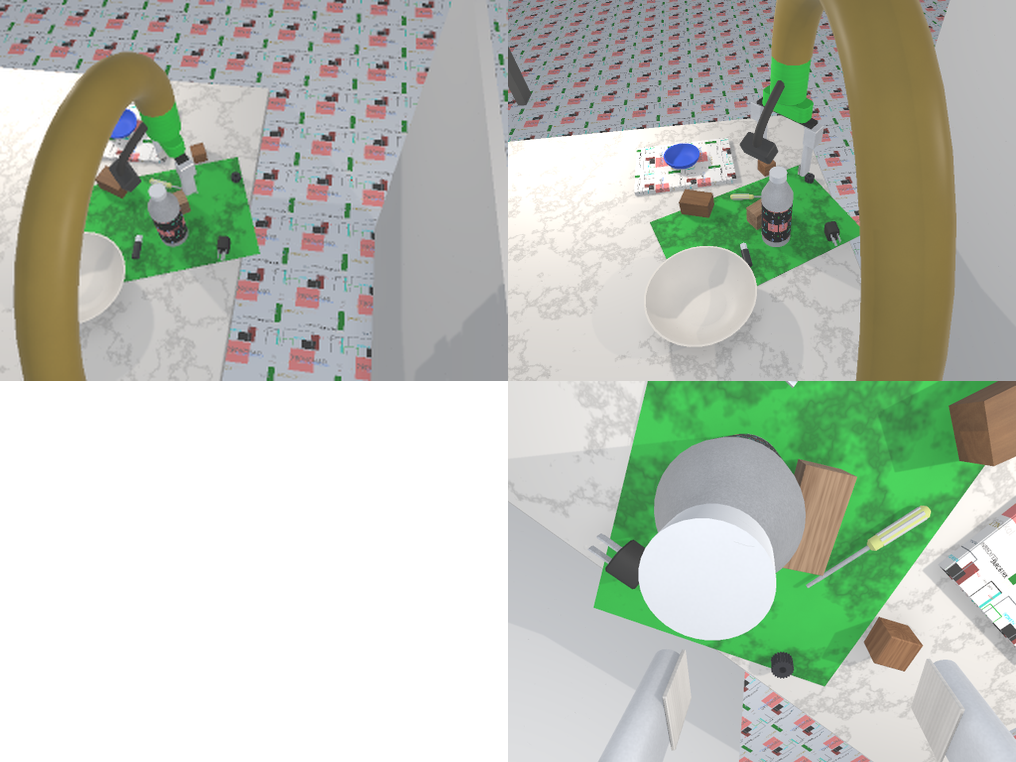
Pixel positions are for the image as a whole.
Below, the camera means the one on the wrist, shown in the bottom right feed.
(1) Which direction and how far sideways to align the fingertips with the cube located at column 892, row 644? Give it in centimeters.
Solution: 9.1 cm to the right.
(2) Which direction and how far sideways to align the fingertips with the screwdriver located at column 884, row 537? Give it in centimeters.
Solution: 7.4 cm to the right.
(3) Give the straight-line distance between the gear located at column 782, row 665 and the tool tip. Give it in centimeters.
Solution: 17.8 cm.
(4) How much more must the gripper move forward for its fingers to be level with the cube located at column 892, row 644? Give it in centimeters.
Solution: 12.2 cm.
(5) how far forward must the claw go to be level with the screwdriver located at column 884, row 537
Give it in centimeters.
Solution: 13.9 cm.
